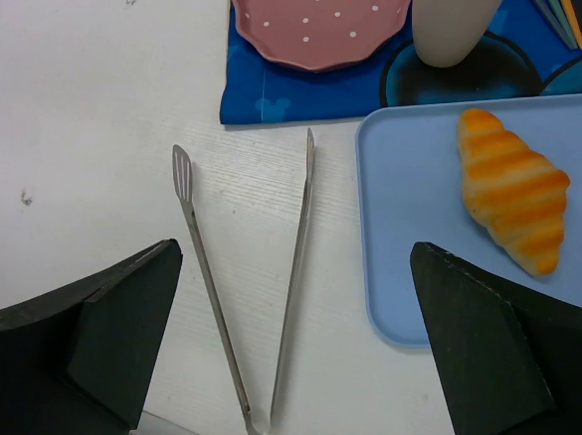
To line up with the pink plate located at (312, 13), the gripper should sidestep right.
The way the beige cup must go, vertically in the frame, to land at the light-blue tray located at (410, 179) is down.
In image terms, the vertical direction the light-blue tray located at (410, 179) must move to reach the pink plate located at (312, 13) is up.
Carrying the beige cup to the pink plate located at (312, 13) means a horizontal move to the left in the frame.
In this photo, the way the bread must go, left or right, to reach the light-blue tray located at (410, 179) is left.
